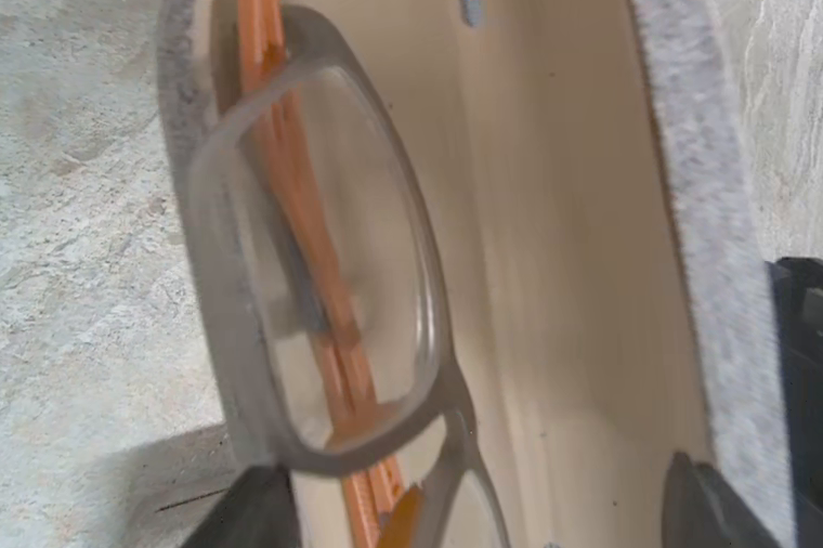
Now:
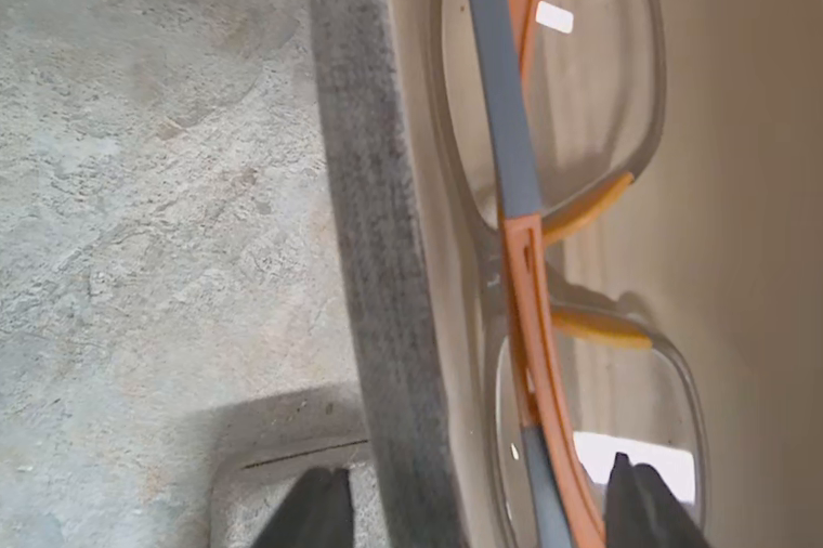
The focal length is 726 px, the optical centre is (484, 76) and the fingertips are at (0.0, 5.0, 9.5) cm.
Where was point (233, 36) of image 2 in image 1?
[133, 61]
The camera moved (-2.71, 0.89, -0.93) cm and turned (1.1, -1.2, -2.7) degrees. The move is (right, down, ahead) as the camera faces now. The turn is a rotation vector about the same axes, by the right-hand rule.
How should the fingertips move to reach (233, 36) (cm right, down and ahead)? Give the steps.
Same point in image 1: (133, 61)
Lens distortion: small
Without the rotation = (133, 61) rotated by (-1.1, 1.2, 2.7) degrees = (152, 59)
Shift in x = 152 − 233 = -81 px
Pixels from centre = 152 − 484 = -332 px
Depth = (focal length × move right − pixels from centre × move ahead) / shift = (726 × (-2.71) − (-332) × (-0.93)) / (-81) = (-1967.46 − 308.76) / (-81) = -2276.22 / (-81) = 28.1 cm
Right of the camera = (x − centre x) × depth / focal length = (233 − 484) × 28.1 / 726 = -9.7 cm
Down from the camera = (y − centre y) × depth / focal length = (36 − 76) × 28.1 / 726 = -1.5 cm
Offset = (right, down, depth) − fingertips = (-9.7, -1.5, 28.1) − (0.0, 5.0, 9.5) = (-9.7, -6.5, 18.6) cm
Would the fingertips close on that exact spot? no
